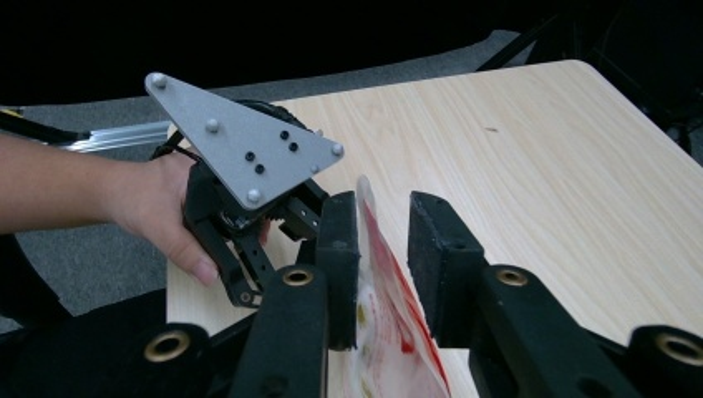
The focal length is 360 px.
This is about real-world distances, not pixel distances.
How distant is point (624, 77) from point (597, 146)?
1.12m

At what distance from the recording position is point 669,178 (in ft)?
1.34

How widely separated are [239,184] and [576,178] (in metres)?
0.39

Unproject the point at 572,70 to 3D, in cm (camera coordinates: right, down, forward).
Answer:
(32.4, -18.7, 52.2)

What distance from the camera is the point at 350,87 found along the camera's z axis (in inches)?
55.42

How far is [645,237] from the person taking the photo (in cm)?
36.2

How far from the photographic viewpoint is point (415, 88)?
1.584 feet

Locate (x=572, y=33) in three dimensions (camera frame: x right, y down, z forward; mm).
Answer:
(767, -569, 1236)

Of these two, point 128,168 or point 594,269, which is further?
point 594,269

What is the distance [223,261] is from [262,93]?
4.143ft

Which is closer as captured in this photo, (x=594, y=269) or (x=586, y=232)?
(x=594, y=269)

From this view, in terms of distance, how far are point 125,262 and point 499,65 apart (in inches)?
54.79

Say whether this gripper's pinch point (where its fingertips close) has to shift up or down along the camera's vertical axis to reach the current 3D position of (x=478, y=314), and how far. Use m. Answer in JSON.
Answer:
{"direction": "down", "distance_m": 0.019}

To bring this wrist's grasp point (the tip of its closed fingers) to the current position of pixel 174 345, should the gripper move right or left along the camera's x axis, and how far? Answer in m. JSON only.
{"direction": "left", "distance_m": 0.038}

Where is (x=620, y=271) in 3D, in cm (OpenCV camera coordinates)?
(25.6, 6.9, 33.9)

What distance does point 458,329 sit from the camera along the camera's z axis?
0.269ft

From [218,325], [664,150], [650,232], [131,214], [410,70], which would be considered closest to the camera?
[131,214]

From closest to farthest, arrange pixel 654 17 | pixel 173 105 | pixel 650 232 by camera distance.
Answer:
pixel 173 105
pixel 650 232
pixel 654 17

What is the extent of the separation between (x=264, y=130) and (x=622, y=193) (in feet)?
1.34

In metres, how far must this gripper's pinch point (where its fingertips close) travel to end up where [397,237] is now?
0.24

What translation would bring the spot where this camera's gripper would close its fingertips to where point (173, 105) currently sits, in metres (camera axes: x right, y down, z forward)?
(-0.085, -0.047, 0.042)

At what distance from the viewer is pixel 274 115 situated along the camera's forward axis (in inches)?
7.70

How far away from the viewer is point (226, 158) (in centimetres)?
16.1

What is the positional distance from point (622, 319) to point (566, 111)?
0.893 ft

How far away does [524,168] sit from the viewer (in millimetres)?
408

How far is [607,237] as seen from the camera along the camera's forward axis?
14.17 inches

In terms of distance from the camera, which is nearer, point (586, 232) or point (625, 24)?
point (586, 232)
